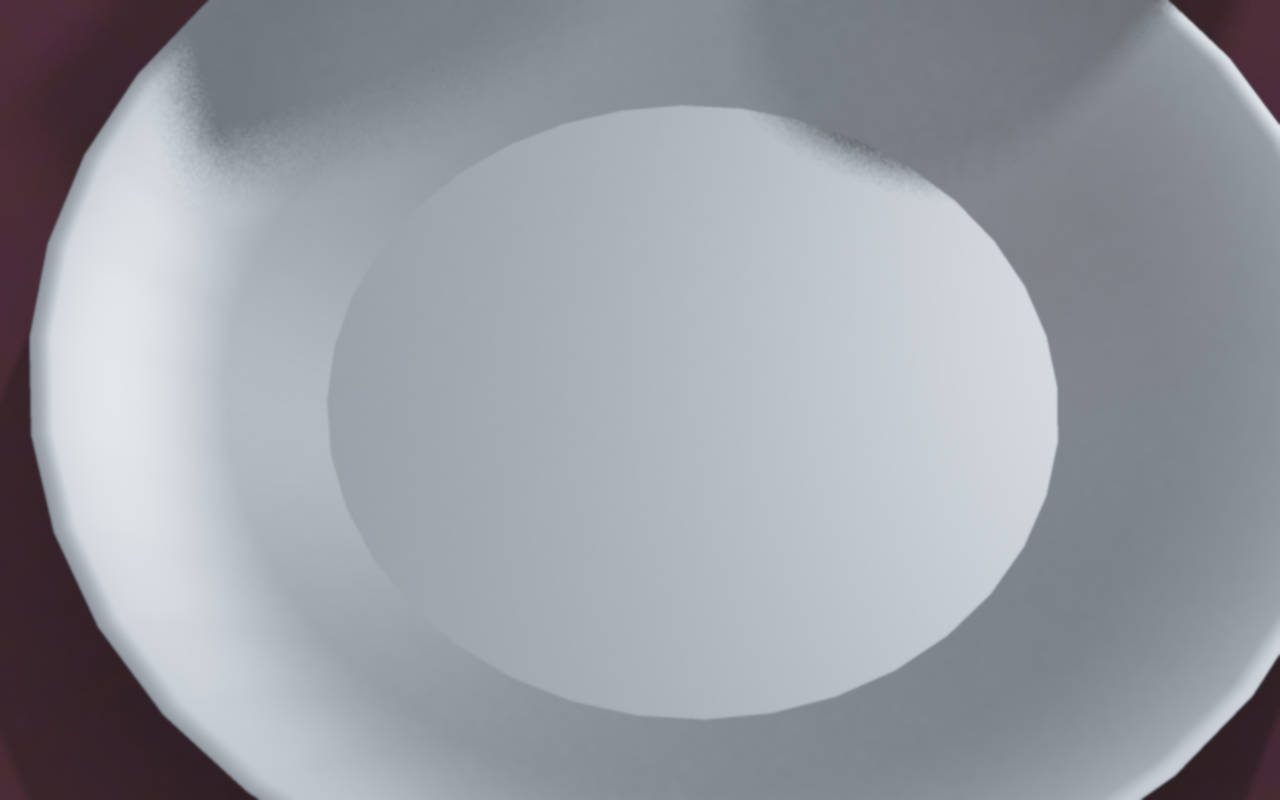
true distance the point at <485, 62> to the plate @ <676, 396>: 2.5 in
the point at <225, 555> / the point at <1125, 240> distance: 5.4 in
depth to the plate @ <676, 396>: 19.5 in
the point at <485, 62> camera range: 20.5 in
the point at <492, 410> observed depth: 19.4 in
the point at <201, 163> depth estimate: 19.7 in
camera range to the point at <225, 555>: 18.5 in
